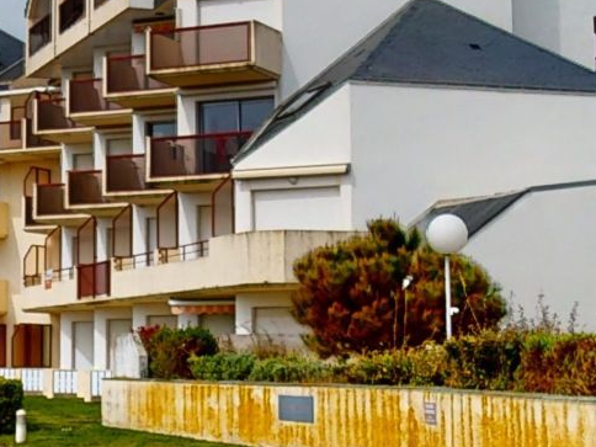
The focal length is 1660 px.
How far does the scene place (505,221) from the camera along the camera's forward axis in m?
33.2

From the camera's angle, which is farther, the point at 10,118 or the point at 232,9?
the point at 10,118

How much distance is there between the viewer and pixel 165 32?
4331cm

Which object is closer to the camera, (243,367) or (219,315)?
(243,367)

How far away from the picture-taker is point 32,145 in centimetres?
5471

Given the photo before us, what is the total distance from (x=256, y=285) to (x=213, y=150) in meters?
6.66

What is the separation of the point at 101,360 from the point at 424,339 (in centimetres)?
2329

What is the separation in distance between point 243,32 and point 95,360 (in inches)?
541

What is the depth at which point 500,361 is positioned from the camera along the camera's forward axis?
20312 mm

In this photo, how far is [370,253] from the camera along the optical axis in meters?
31.8

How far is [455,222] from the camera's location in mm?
22892

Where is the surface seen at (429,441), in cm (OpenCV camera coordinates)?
(151, 254, 2001)

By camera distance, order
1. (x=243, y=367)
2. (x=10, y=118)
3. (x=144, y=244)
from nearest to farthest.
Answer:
(x=243, y=367), (x=144, y=244), (x=10, y=118)

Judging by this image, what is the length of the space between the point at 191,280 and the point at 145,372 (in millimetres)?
4139

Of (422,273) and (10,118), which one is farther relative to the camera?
(10,118)

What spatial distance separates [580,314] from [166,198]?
1596 cm

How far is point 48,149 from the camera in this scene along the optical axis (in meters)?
54.5

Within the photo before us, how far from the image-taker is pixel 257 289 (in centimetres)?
3886

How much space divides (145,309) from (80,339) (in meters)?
6.94

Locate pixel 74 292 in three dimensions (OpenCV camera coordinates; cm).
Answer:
(-676, 211, 5020)

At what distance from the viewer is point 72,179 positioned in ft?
160

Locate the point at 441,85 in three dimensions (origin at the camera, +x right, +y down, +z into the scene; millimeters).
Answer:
(3277, -3177, 38642)

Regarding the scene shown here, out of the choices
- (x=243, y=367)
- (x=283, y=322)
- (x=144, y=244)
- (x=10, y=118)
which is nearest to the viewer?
(x=243, y=367)
